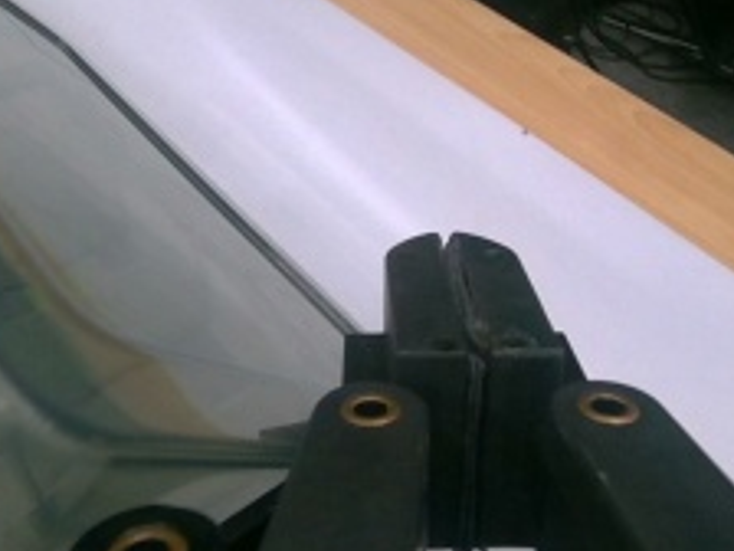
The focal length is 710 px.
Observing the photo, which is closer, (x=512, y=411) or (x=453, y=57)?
(x=512, y=411)

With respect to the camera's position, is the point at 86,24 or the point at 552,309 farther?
the point at 86,24

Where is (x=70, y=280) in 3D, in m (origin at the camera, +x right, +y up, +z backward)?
(-0.093, -0.001, -0.226)

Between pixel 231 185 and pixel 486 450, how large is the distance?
210 mm

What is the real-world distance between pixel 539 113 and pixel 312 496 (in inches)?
12.84

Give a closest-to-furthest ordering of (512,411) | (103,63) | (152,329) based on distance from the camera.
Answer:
(512,411) → (152,329) → (103,63)

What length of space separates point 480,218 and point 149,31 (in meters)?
0.181

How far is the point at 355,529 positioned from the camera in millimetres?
56

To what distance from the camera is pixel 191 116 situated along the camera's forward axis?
29.5 cm

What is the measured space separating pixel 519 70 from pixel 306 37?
11.8 centimetres

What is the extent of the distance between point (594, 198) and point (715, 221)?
0.237 ft

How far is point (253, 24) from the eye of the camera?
345 millimetres

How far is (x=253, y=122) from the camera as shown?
29.6 centimetres

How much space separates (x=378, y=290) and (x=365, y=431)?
6.95 inches

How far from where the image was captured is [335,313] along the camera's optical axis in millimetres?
237

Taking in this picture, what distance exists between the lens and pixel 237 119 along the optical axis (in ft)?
0.972

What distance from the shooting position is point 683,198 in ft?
1.068

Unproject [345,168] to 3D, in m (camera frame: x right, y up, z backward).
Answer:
(-0.008, 0.043, -0.284)

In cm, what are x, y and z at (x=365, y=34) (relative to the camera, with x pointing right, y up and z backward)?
(-0.1, 12.0, -34.9)

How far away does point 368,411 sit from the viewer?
0.240 ft

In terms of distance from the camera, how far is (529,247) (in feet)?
0.872

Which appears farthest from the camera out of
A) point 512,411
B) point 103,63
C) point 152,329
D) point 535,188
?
point 103,63

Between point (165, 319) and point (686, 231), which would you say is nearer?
point (165, 319)
